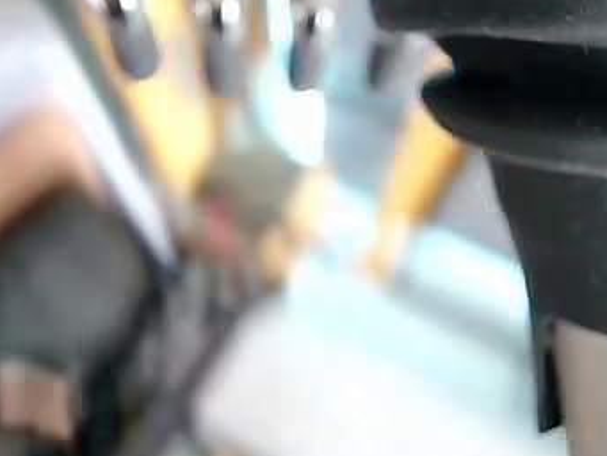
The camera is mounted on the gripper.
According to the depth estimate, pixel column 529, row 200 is 7.9 cm from the camera.
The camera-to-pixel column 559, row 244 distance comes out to 8.0 cm.
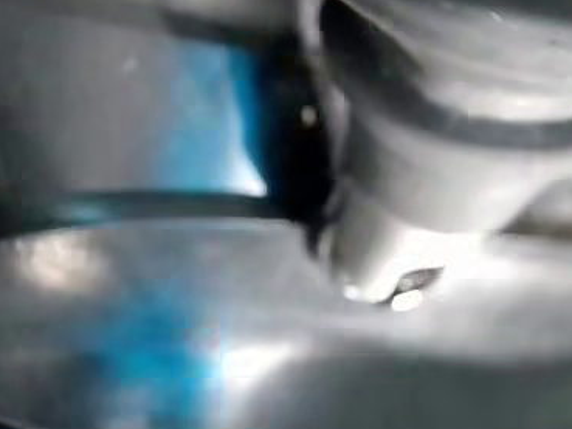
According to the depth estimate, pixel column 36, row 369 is 12.4 cm from the camera.
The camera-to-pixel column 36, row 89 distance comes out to 9.3 cm.
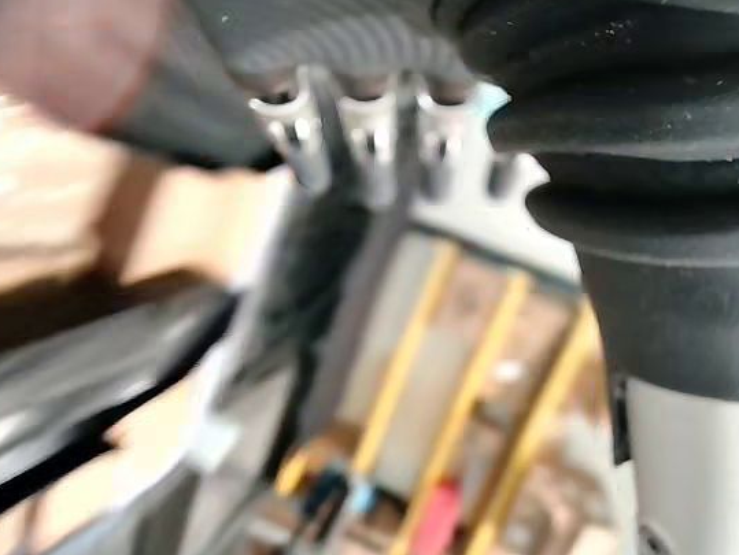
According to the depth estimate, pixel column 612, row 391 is 8.2 cm from the camera.
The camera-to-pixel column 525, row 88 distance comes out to 6.5 cm.
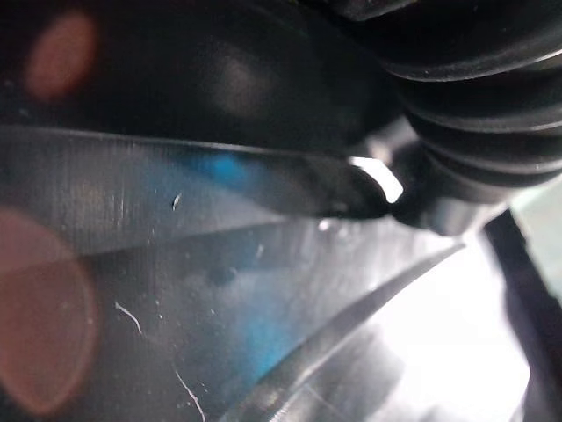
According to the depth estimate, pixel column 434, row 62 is 5.9 cm from the camera.
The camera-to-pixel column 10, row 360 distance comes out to 7.1 cm.
